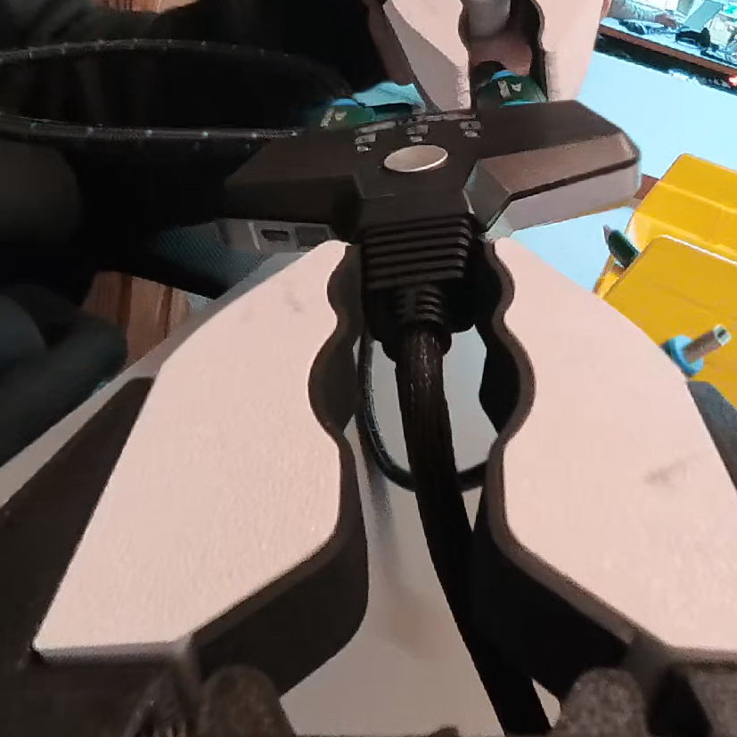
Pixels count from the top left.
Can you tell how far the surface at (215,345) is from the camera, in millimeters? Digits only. 102
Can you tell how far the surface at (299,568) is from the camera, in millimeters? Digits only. 73
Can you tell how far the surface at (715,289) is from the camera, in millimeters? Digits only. 301
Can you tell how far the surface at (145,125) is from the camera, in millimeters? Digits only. 397
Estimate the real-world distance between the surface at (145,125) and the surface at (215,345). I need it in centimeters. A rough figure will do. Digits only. 34
